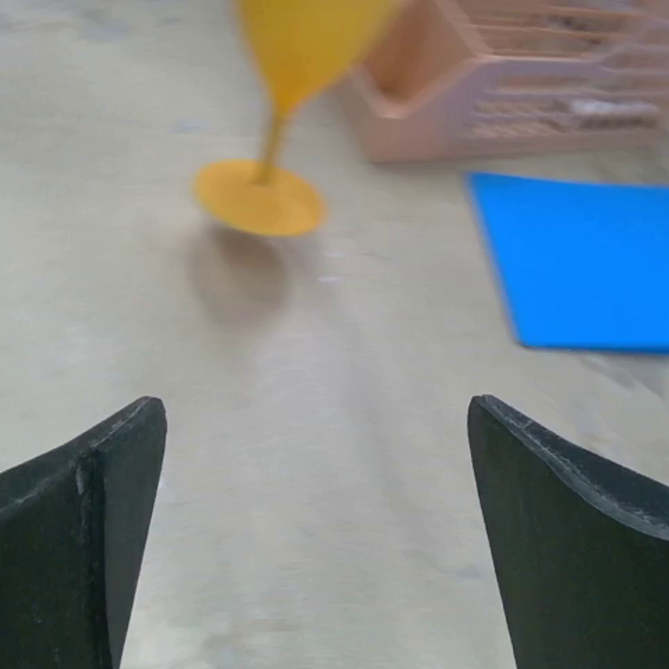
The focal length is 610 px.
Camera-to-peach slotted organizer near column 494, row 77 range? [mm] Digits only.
419
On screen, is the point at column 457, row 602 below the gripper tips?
yes
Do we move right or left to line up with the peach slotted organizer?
right
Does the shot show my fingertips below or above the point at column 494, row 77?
below
